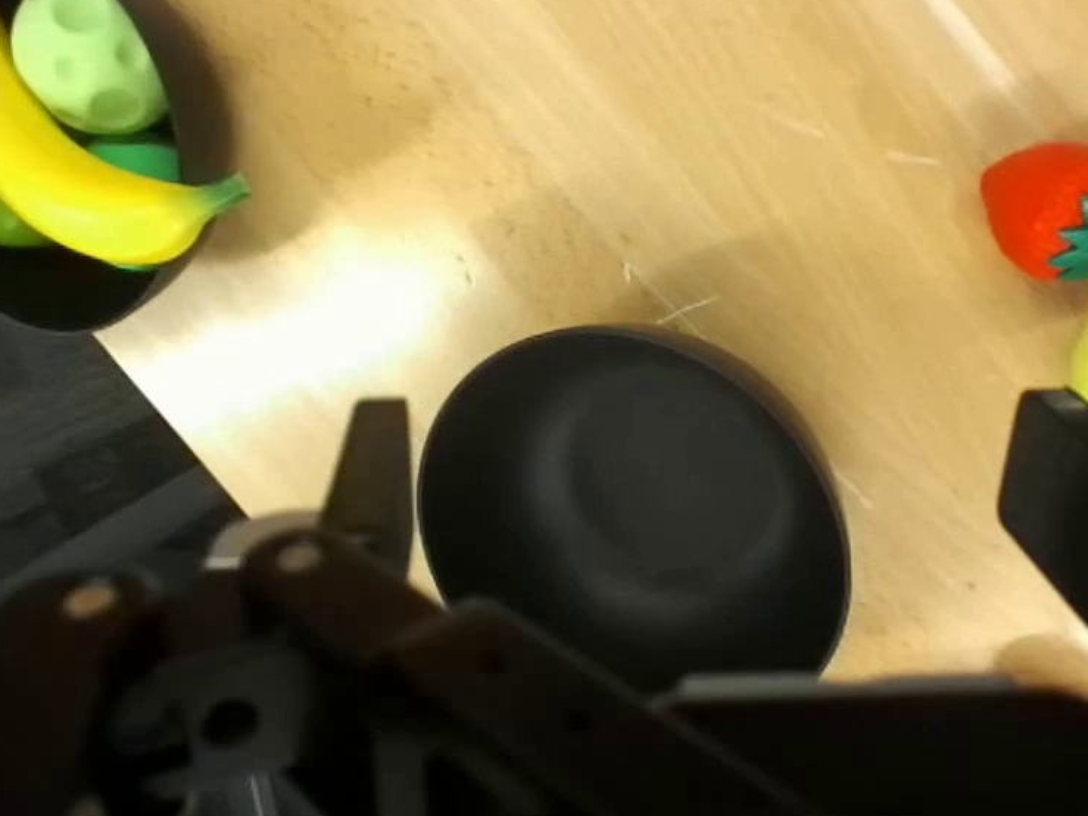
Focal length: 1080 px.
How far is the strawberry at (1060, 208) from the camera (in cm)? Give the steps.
Physical size ≈ 4.2 cm
Edges: (1060, 142), (1060, 280)
Size in pixels = 280 − 142 = 138 px
Depth = focal length × physical size / size in pixels = 1080 × 4.2 / 138 = 32.9 cm
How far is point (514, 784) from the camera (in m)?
0.079
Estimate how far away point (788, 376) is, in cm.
41.4
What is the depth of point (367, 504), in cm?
12.5
